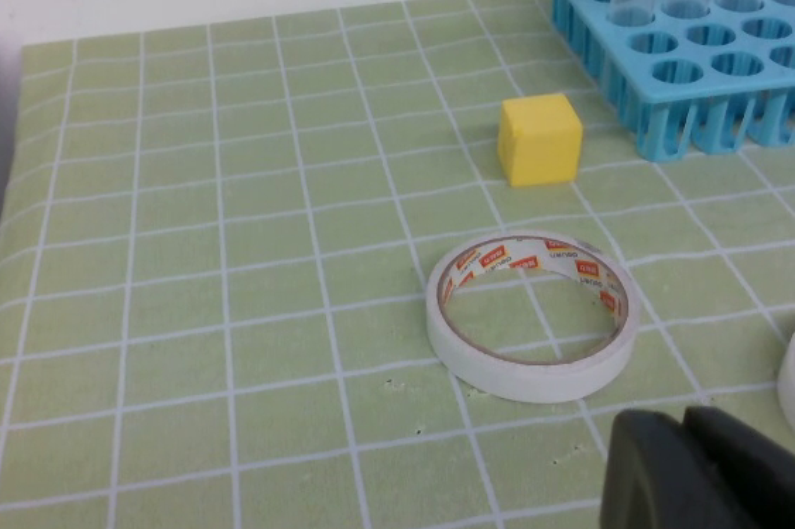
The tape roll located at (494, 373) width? Best guess: 3.6 inches.
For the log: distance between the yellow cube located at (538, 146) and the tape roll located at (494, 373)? Somewhere around 6.1 inches.
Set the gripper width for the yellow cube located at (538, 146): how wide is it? 1.8 inches or so.
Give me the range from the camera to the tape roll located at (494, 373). Approximately 14.4 inches.
